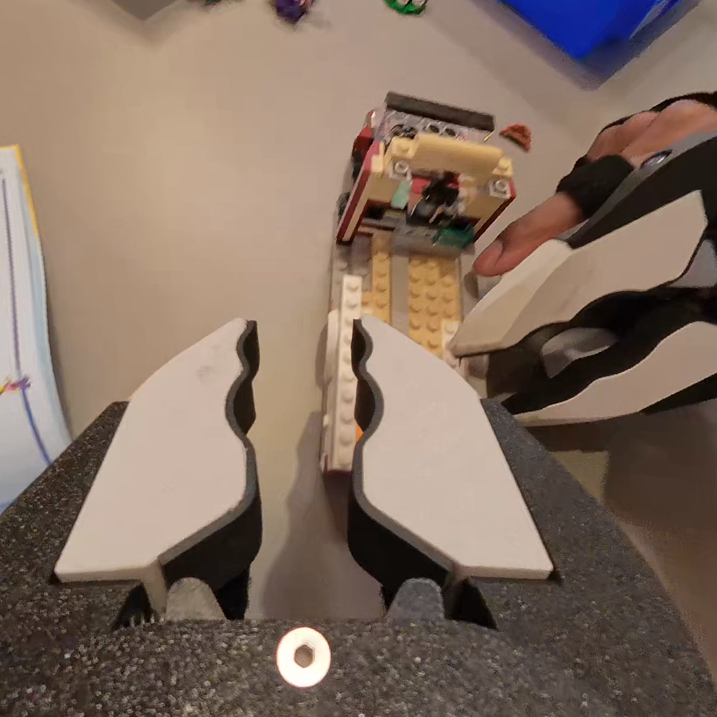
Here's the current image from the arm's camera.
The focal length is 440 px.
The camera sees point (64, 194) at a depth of 195 millimeters.
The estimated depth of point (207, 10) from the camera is 262 millimeters.
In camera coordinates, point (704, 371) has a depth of 185 millimeters.
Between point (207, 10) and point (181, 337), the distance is 218 millimeters.
